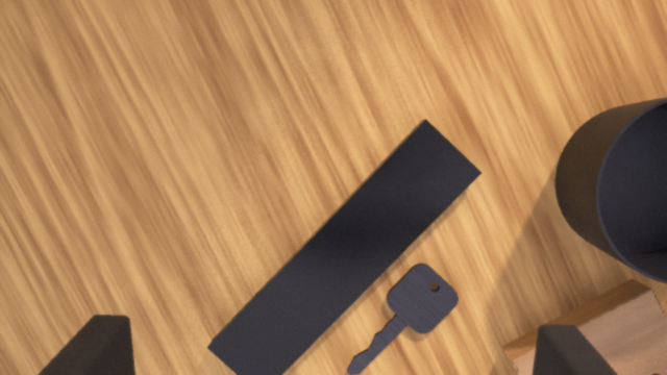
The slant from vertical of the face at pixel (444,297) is 90°.
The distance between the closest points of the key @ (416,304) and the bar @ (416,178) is 9 mm.
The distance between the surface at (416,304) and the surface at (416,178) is 54 mm.
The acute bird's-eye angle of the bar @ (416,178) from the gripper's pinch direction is 48°.
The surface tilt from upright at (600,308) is 2°.
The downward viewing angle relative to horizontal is 83°.
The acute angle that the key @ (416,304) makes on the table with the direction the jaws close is 48°.
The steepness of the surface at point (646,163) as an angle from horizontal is 0°.
